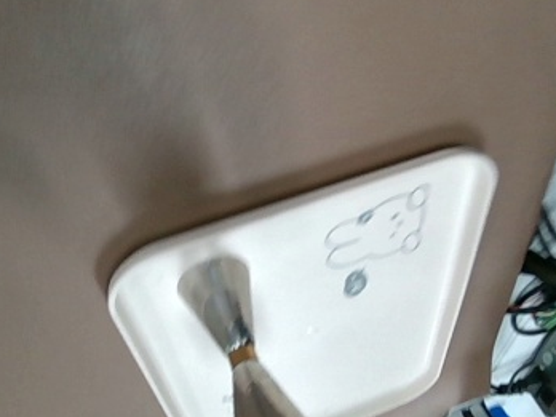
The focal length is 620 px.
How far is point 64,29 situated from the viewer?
21.7cm

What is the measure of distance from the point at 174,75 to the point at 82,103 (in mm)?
36

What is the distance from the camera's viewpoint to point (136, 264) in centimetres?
30.2

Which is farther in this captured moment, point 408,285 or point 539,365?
point 539,365

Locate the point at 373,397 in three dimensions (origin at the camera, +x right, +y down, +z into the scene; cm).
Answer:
(8.5, 16.8, 53.9)

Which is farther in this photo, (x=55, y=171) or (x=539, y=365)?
(x=539, y=365)

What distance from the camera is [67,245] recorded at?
0.29 m

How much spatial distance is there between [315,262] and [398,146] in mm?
87

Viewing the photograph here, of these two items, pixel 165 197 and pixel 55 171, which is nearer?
pixel 55 171

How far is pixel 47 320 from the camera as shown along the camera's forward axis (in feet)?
1.05

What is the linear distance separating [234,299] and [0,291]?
114mm

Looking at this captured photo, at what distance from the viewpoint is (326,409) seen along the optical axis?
523mm

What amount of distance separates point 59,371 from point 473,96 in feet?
0.89

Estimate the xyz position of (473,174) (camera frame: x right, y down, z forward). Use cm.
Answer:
(11.2, -1.9, 35.0)

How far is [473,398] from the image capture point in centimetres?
63.5

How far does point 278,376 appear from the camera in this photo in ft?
1.47

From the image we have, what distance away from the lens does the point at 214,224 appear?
0.31m
